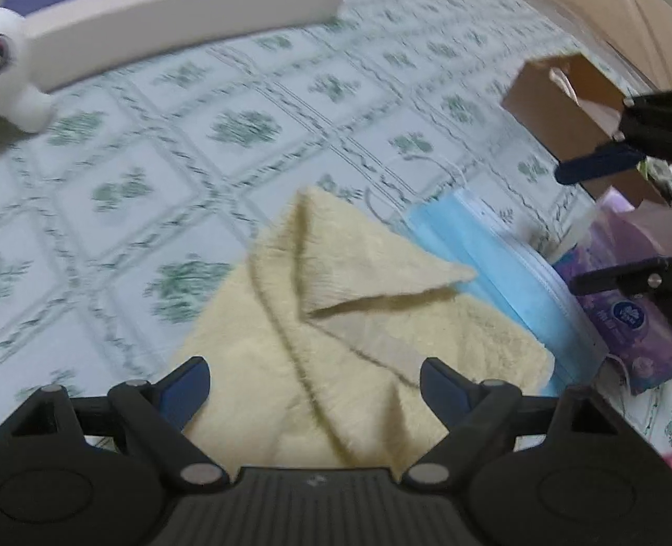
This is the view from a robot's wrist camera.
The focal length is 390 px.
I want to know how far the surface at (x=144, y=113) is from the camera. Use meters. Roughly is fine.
0.25 meters
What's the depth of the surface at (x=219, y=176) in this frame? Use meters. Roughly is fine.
0.24 meters
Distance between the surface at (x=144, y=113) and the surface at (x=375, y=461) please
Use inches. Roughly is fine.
11 inches
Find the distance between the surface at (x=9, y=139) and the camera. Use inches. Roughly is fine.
8 inches
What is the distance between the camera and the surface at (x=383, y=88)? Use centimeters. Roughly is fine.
33 centimeters
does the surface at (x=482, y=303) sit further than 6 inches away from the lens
Yes
